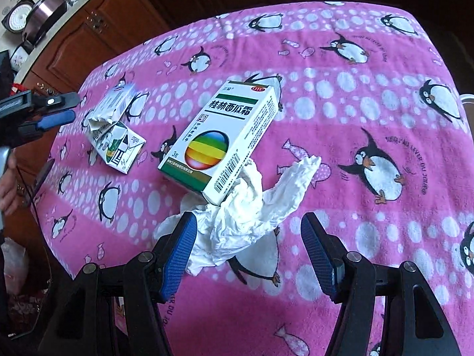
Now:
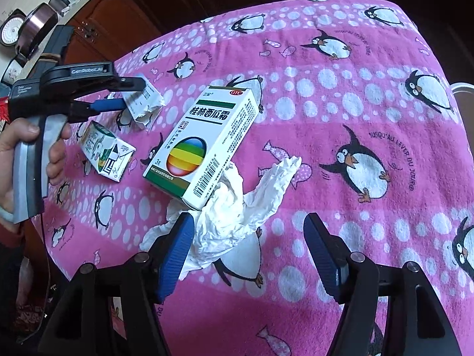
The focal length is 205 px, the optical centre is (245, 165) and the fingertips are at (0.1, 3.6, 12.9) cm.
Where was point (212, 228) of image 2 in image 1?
[232, 224]
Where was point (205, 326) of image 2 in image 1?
[217, 325]
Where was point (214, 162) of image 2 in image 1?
[235, 157]
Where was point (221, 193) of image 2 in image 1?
[241, 189]
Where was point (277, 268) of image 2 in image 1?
[295, 266]
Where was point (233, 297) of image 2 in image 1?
[248, 295]
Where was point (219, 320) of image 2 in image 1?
[232, 319]
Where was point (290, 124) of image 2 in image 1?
[310, 124]
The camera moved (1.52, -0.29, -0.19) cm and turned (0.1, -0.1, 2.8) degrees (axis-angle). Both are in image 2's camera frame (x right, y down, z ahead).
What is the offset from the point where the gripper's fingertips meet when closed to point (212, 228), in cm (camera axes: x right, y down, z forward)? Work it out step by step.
Same point in image 1: (232, 224)
Lens distortion: too large to triangulate
Estimated depth: about 12.9 cm
Right of the camera: about -2.2 cm
Down from the camera: about 4.2 cm
Offset = (right, down, depth) - fingertips = (-2.2, 4.2, 12.9) - (0.1, 3.6, 12.9) = (-2.3, 0.6, 0.0) cm
If I closed now, would that point be between the fingertips? maybe
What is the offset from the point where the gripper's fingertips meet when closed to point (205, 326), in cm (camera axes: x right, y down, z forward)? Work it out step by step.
Same point in image 1: (217, 325)
Lens distortion: too large to triangulate
Estimated depth: about 11.0 cm
Right of the camera: about -2.9 cm
Down from the camera: about 11.4 cm
Offset = (right, down, depth) - fingertips = (-2.9, 11.4, 11.0) - (0.1, 3.6, 12.9) = (-3.0, 7.8, -1.9) cm
If I closed now, would that point be between the fingertips? no
